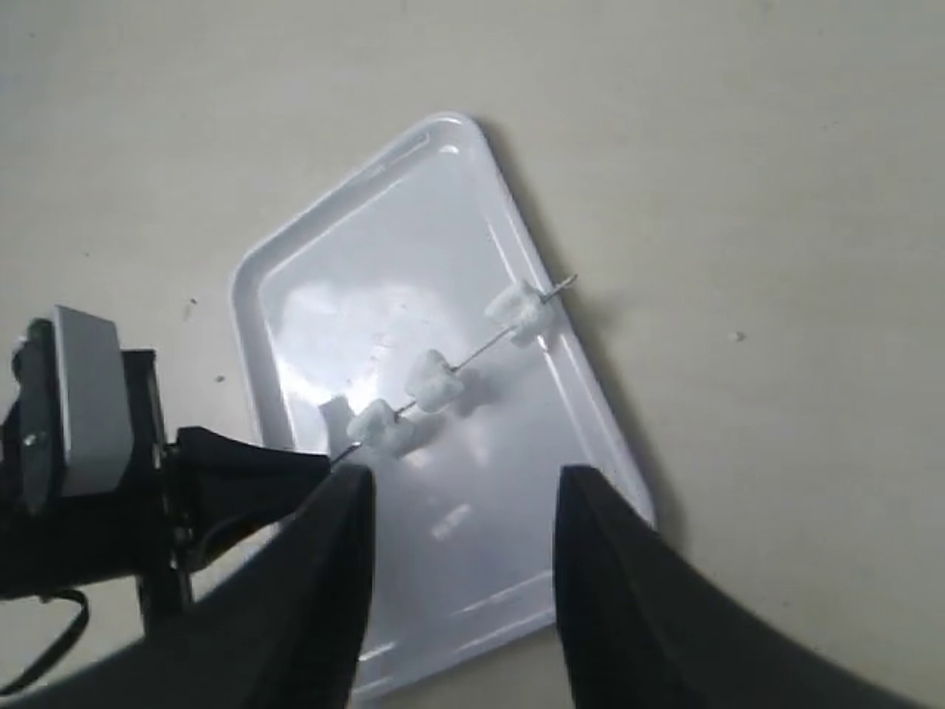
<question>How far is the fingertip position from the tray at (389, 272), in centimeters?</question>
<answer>roughly 29.5 centimeters</answer>
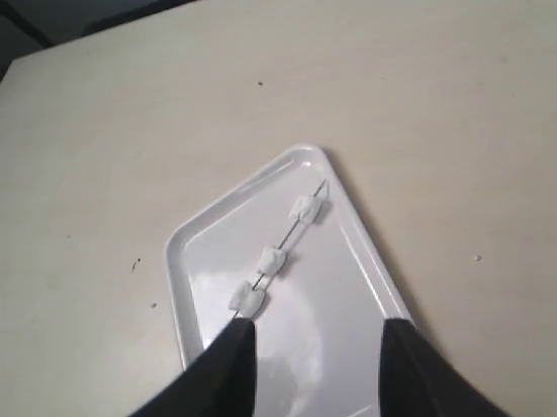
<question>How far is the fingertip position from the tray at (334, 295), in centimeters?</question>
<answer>roughly 27.6 centimeters</answer>
